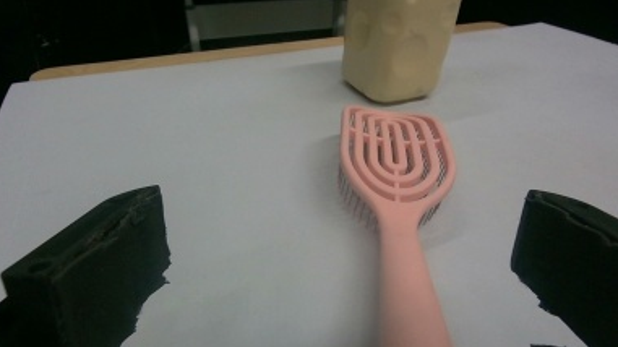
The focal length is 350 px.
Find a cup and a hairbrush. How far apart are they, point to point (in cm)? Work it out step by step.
Cup: pixel (398, 42), depth: about 30.8 cm
Hairbrush: pixel (401, 180), depth: about 21.1 cm
Offset across the image: about 12.5 cm
Depth offset = 30.8 - 21.1 = 9.7 cm
Straight-line distance = sqrt(offset across the image^2 + depth offset^2) = sqrt(12.5^2 + 9.7^2) = 15.8 cm
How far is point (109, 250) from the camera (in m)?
0.067
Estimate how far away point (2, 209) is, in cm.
22.2
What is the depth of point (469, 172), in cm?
27.0
